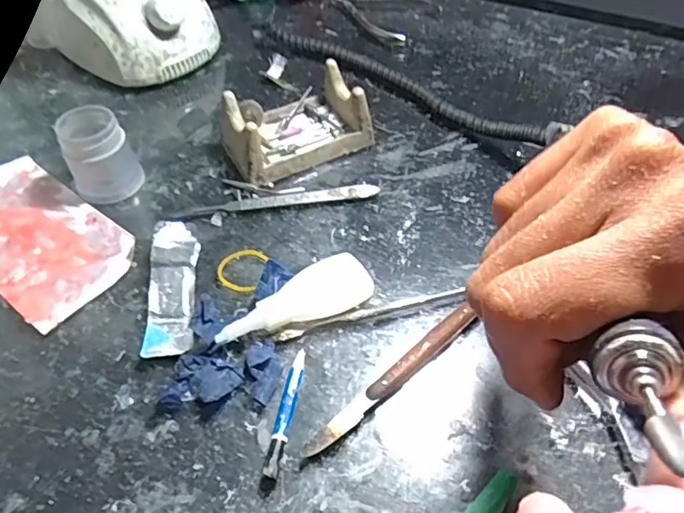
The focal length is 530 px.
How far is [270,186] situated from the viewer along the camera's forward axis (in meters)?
0.369

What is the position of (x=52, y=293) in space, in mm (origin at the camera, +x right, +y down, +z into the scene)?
(-168, 21, 310)

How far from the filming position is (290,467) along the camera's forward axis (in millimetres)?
248

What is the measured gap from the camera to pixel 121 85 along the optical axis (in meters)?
0.442

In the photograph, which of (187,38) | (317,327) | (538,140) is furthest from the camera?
(187,38)

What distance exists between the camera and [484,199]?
0.361m

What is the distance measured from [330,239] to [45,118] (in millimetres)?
262

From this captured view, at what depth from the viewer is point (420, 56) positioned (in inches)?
18.77

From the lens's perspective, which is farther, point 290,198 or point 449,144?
point 449,144

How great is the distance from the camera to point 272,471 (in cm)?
24.0

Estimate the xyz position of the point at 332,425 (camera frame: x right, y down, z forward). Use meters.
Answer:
(-0.005, 0.081, 0.255)

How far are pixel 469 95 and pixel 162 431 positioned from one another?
0.339 metres

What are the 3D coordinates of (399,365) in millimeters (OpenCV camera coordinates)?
(29, 56, 272)

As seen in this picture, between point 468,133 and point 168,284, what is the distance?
24.1cm

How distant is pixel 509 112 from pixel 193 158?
248 mm

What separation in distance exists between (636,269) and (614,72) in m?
0.419

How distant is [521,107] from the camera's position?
42.5 cm

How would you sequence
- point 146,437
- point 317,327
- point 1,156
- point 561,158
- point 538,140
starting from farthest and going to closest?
point 1,156 → point 538,140 → point 317,327 → point 146,437 → point 561,158

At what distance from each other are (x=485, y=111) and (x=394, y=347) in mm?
225

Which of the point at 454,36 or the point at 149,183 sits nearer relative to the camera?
the point at 149,183

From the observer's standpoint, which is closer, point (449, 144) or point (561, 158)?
point (561, 158)

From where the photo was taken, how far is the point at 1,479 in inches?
9.75

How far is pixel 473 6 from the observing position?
20.92 inches
